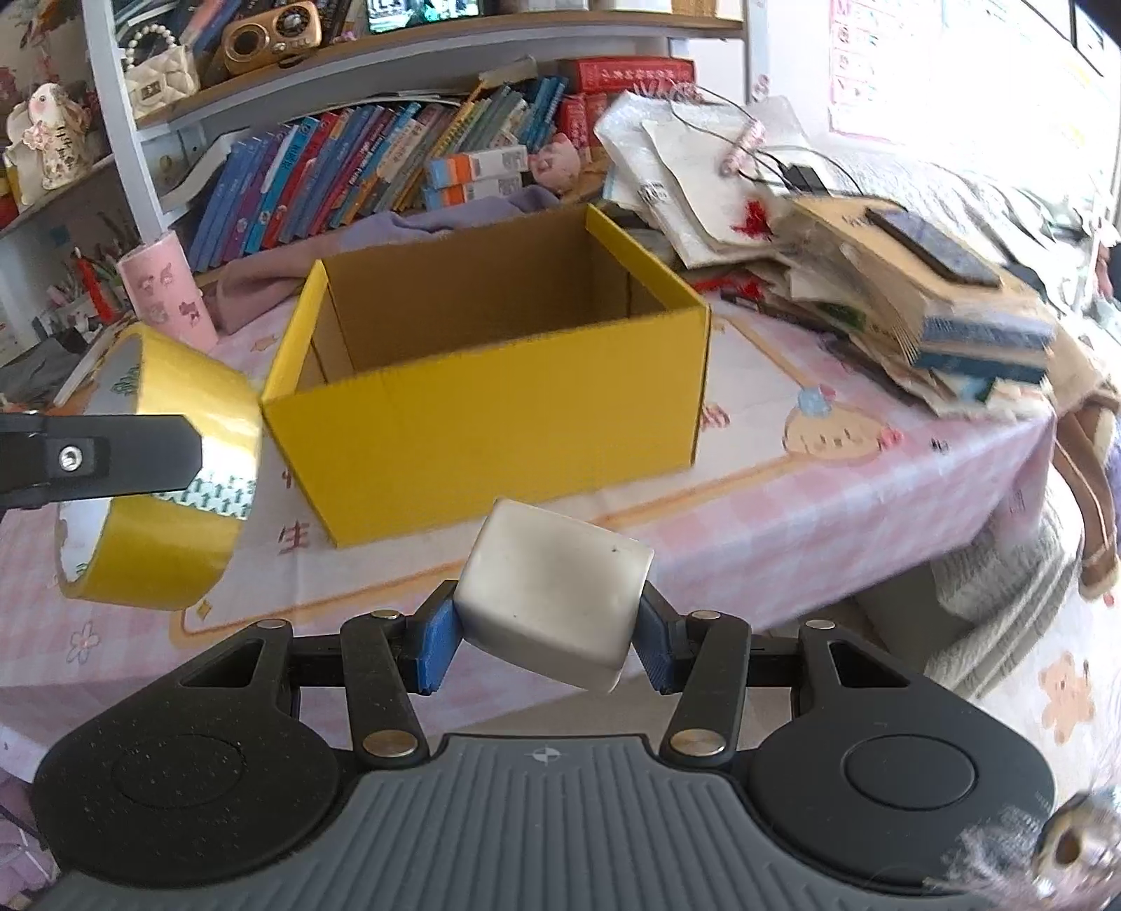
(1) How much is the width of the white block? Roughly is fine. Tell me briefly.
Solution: Looks like 4 centimeters.
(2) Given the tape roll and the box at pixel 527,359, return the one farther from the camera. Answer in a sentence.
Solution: The box is the farther one.
